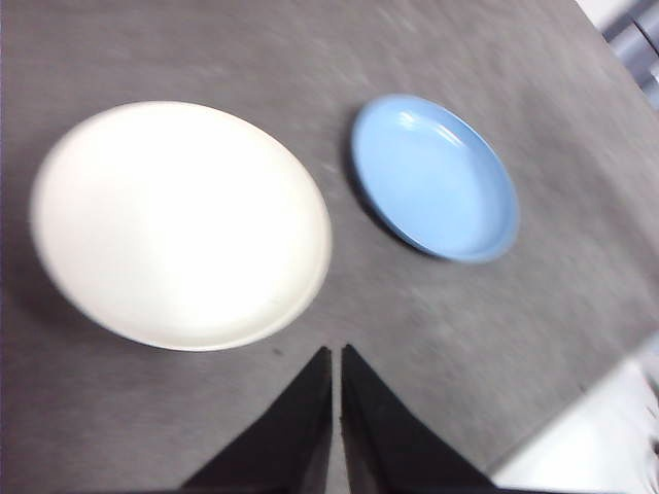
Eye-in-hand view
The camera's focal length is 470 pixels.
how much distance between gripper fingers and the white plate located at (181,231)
26 cm
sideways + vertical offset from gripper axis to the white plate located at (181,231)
left: 12 cm; down: 4 cm
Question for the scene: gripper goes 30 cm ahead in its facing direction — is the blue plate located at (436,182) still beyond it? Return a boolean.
true
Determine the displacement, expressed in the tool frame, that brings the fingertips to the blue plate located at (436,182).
right: 11 cm; down: 4 cm; forward: 40 cm
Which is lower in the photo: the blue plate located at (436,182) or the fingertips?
the fingertips
